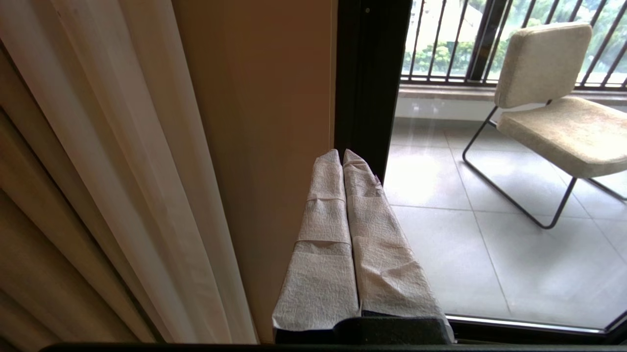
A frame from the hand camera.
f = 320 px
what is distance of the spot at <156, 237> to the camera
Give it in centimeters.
50.5 centimeters
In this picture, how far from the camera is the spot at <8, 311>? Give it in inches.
22.8 inches
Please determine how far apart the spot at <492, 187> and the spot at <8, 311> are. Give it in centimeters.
198.7 centimeters
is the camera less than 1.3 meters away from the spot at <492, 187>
No
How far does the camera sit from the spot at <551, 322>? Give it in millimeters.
1225 millimeters
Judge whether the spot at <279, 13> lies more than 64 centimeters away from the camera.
No
